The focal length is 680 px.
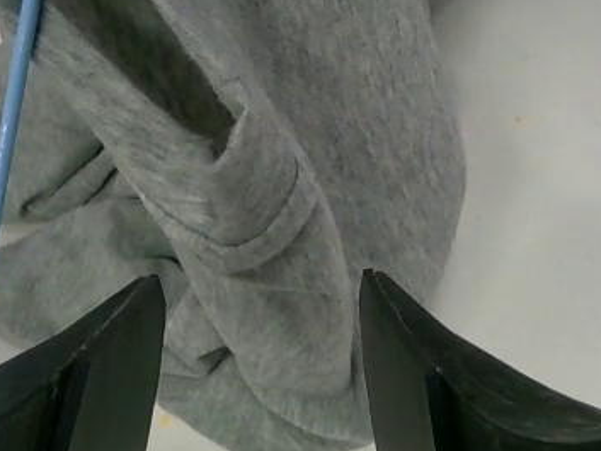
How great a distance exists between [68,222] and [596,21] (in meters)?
0.229

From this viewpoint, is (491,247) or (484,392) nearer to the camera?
(484,392)

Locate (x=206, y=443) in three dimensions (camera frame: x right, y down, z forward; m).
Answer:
(-0.037, 0.086, 0.268)

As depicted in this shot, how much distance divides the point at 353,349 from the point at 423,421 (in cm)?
13.3

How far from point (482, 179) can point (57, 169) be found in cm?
18.5

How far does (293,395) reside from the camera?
0.228 m

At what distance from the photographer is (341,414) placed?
23.1 cm

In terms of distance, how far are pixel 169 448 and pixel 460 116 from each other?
0.583 feet

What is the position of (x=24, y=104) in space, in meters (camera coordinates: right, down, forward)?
(-0.124, -0.054, 0.298)

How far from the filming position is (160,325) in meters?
0.140

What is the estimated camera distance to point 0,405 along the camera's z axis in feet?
0.255

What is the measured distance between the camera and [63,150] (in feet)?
0.977

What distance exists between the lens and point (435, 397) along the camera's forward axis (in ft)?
0.273

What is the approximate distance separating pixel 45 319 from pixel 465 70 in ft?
0.682

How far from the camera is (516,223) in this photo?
247 mm

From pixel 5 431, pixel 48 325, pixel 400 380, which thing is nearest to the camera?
pixel 5 431

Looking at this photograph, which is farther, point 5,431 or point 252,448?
point 252,448

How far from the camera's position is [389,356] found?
10.9 cm

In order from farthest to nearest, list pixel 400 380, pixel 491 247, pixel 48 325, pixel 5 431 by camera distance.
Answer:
pixel 48 325, pixel 491 247, pixel 400 380, pixel 5 431

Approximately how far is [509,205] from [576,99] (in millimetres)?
48

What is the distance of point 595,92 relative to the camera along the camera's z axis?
0.250m

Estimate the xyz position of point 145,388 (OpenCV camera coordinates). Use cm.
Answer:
(-2.9, 3.0, 12.5)
